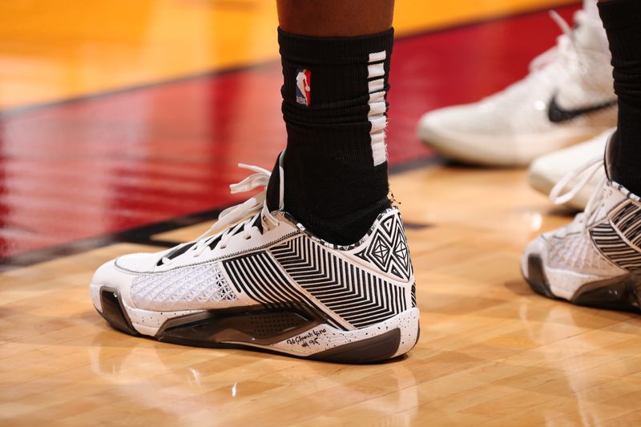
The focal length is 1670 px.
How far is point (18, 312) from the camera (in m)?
1.70
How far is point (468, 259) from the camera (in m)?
1.91
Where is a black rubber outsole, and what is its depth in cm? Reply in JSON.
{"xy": [219, 325], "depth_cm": 160.8}
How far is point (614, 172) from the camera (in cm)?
169.0
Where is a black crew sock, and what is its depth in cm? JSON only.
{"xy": [335, 131], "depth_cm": 153.5}
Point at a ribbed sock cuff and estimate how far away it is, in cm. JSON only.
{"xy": [332, 47], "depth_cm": 151.5}
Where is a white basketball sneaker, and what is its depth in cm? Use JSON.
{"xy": [271, 287], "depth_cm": 158.1}
